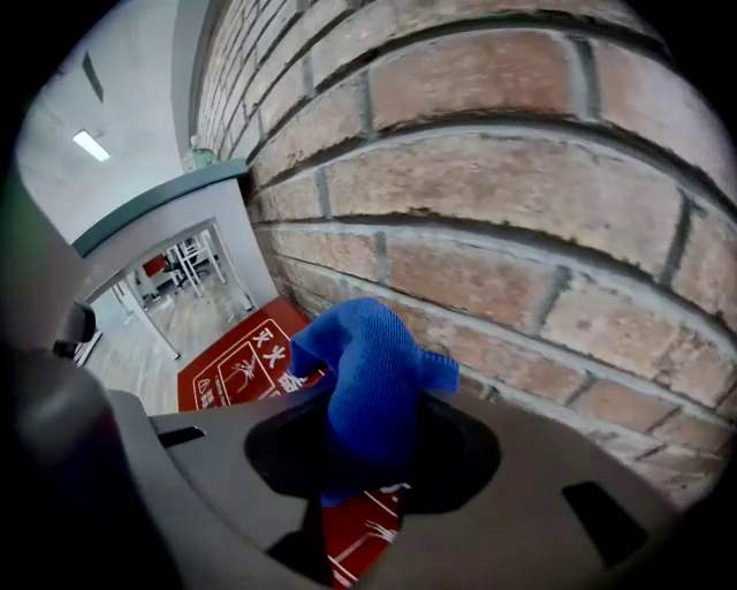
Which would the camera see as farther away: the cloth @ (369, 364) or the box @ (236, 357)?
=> the box
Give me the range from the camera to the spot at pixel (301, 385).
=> 13.3 cm
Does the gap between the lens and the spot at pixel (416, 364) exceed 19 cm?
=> no
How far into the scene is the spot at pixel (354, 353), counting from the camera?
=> 8.0 cm
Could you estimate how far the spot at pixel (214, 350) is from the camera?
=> 17.2 cm
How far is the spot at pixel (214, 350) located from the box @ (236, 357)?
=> 5.0 cm
